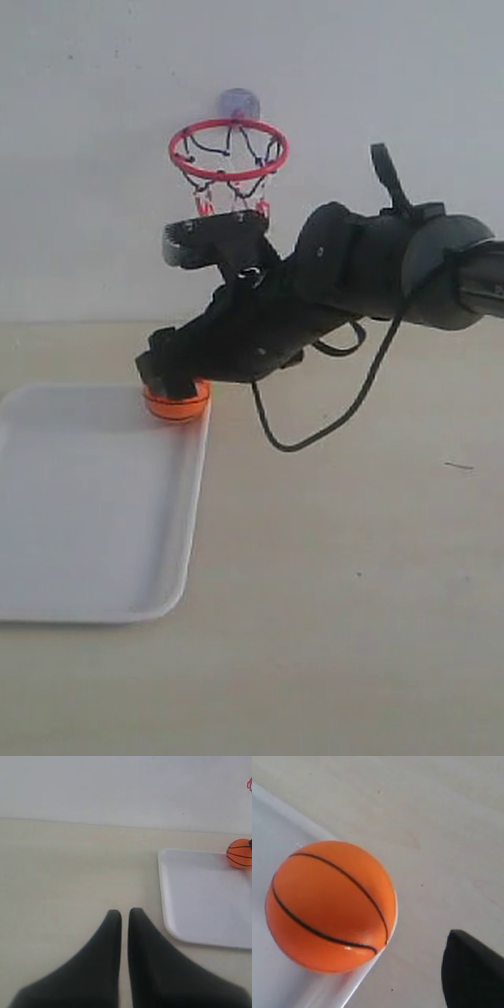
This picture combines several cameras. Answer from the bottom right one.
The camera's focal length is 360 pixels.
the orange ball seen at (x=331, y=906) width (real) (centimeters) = 5.7
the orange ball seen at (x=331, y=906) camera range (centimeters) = 14.3
